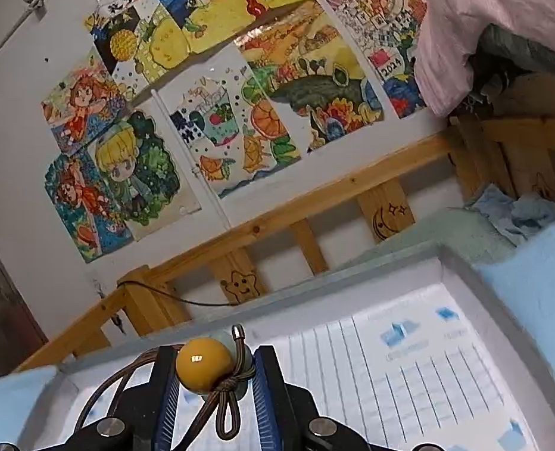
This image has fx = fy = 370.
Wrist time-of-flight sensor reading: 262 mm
- Where along the depth axis is pixel (61, 324), counting from the camera? Use millimeters. Tell me briefly.
- 1274 mm from the camera.
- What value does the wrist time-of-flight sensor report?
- The wrist time-of-flight sensor reports 262 mm.
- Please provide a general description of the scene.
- The view is tilted and shows a wooden rail running along a white wall decorated with colourful drawings. In front of it is a large white surface with ruled lines and pale blue patches, and some fabric is visible on the right. At the bottom, a round yellow bead on a knotted brown cord appears between two dark gripper fingers.
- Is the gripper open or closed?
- The gripper's fingers are apart, with a yellow bead and a knotted brown cord visible between them.
- The yellow bead at pixel (203, 363) or pixel (125, 270), farther from camera? Answer in a sentence.
- I think pixel (125, 270).
- What's the z-distance of the point at pixel (440, 274) from the camera? Use millimeters. Tell me briefly.
- Close to 242 mm.
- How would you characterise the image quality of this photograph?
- The image is somewhat soft and lacks fine detail, although the main objects remain recognisable.
